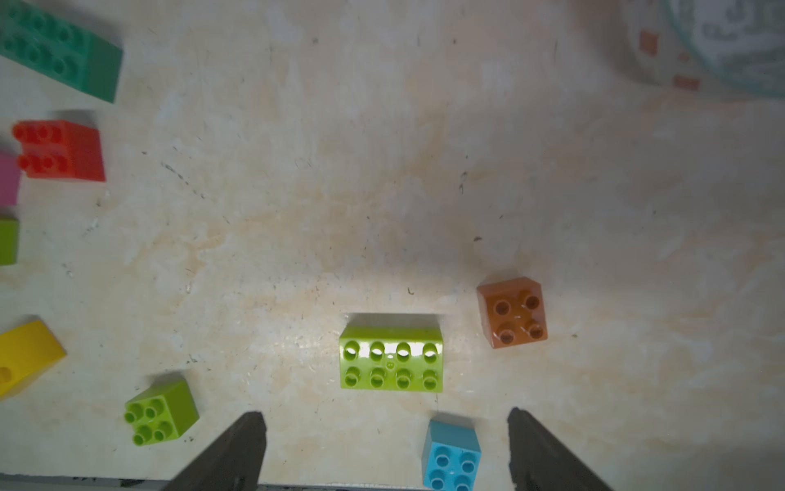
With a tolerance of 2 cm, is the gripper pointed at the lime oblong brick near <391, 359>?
Nope.
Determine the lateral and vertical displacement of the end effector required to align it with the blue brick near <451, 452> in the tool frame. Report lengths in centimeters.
3.9 cm to the right / 9.0 cm down.
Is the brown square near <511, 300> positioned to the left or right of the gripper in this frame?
Right.
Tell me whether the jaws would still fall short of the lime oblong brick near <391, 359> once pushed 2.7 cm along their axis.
Yep.
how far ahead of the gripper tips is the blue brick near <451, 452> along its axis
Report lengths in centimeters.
4.3 cm.
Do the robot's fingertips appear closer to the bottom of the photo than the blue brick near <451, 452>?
Nope.
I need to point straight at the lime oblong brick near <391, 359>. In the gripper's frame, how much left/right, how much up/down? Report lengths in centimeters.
0.1 cm to the right / 3.8 cm down.
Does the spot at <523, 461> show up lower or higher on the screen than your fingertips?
Lower.
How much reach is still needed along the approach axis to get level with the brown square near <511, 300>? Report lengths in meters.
0.068 m.
